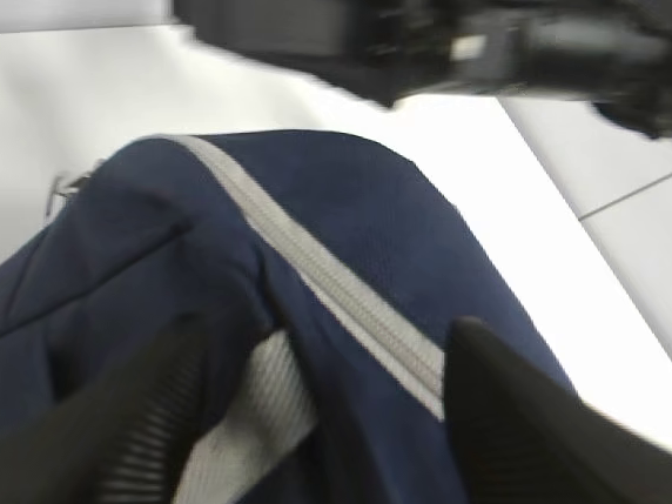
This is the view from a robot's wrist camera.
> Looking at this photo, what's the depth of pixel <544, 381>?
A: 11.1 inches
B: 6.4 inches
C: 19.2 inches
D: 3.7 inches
D
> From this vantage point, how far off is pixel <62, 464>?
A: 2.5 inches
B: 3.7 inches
A
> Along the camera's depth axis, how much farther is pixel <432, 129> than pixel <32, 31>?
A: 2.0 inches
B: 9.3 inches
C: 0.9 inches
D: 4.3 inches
B
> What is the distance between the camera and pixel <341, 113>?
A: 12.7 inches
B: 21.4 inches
B
